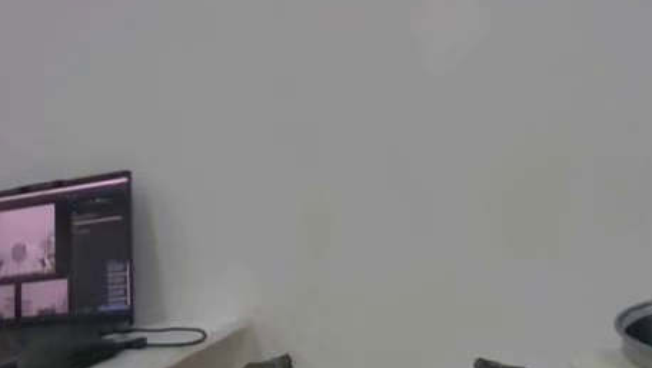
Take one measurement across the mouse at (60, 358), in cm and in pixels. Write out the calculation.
Real size ≈ 14.1 cm
Endpoints: (16, 366), (143, 344)
Apparent size = √((143 − 16)² + (366 − 344)²) = 129 px
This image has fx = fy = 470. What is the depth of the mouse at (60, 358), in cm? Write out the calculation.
Depth = focal length × real size ÷ apparent size = 470 × 14.1 ÷ 129 = 51.4 cm
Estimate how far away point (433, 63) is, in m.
0.694
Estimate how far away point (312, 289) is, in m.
0.749
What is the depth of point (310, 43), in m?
0.732
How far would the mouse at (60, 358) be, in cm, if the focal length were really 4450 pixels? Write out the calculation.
Depth = focal length × real size ÷ apparent size = 4450 × 14.1 ÷ 129 = 486.4 cm
